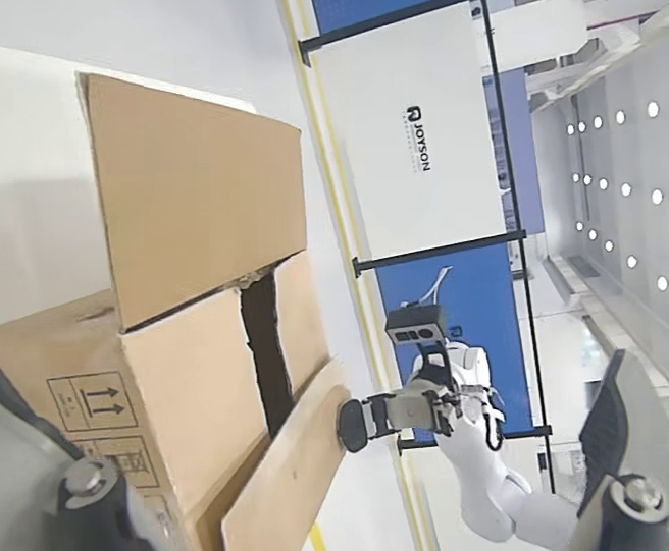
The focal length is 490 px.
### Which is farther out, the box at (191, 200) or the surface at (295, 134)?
The surface at (295, 134).

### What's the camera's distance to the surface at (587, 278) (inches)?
274.8 in.

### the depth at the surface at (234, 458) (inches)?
12.7 in.

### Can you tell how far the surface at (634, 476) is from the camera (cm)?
7.3 cm.

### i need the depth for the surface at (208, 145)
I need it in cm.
32.7 cm.

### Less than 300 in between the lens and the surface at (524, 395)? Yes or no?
Yes.

